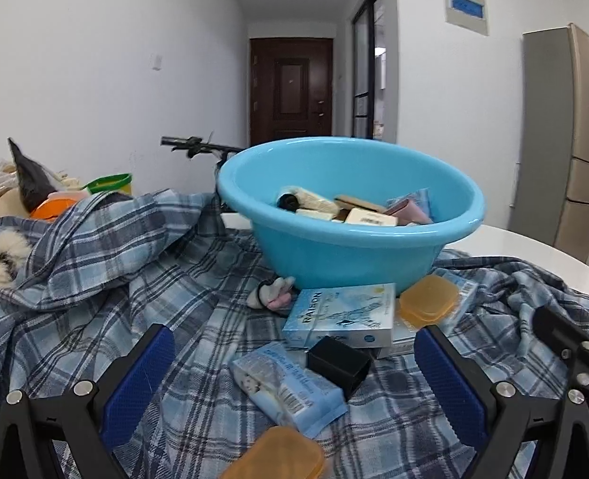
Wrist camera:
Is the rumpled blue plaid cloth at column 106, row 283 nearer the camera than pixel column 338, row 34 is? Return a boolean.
True

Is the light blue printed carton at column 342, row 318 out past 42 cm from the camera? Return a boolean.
False

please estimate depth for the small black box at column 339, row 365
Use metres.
0.178

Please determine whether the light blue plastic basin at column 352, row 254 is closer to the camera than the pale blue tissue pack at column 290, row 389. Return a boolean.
False

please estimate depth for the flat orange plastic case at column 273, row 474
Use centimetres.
11.7

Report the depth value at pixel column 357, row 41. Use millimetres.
2570

